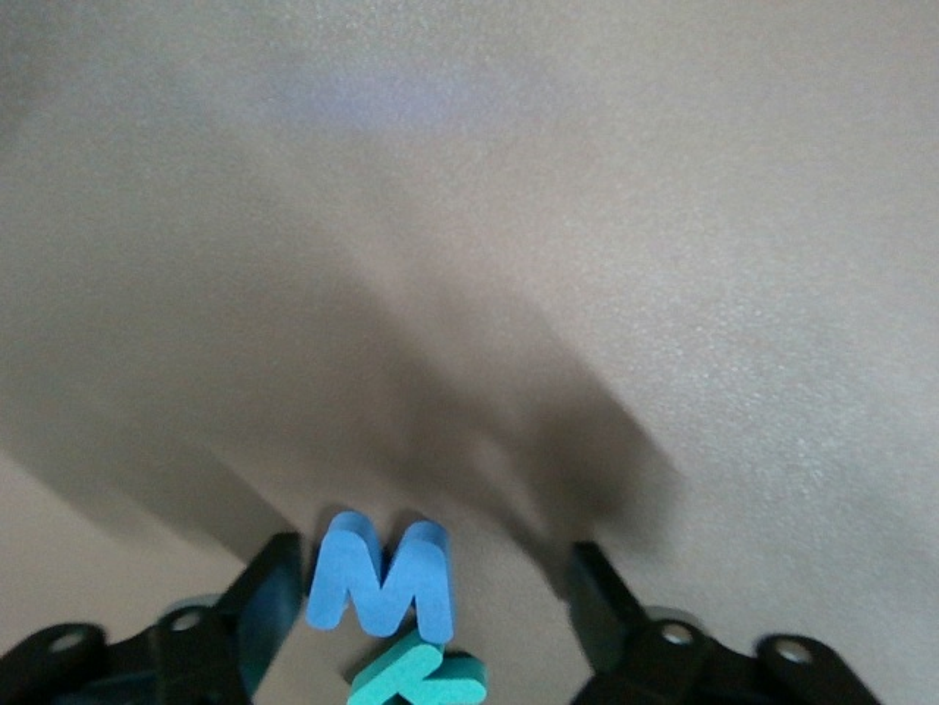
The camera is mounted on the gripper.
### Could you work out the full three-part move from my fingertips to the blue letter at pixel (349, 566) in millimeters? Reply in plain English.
The blue letter at pixel (349, 566) is 21 mm to the left, 13 mm up and 22 mm back.

